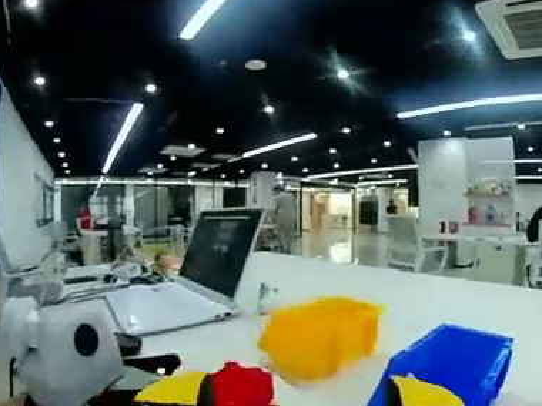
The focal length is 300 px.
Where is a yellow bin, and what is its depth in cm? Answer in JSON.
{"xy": [321, 332], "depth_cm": 39.2}
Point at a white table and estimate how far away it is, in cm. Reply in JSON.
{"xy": [519, 306], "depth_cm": 60.9}
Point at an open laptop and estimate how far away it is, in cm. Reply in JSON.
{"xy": [208, 257], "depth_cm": 78.4}
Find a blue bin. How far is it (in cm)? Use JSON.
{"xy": [448, 363], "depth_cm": 34.7}
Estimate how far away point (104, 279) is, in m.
0.892
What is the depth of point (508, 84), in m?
2.633
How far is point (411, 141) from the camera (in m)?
4.945
